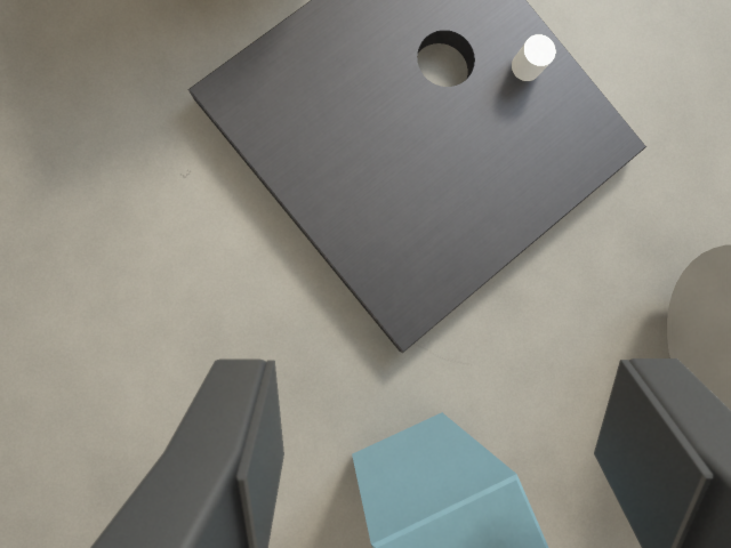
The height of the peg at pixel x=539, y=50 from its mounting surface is 1.2 cm.
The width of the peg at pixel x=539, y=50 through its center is 1.1 cm.
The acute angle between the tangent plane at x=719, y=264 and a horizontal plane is 90°.
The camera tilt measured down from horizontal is 84°.
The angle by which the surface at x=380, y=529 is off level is 90°.
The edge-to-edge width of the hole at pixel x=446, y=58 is 2.2 cm.
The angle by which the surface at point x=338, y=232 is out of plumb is 90°.
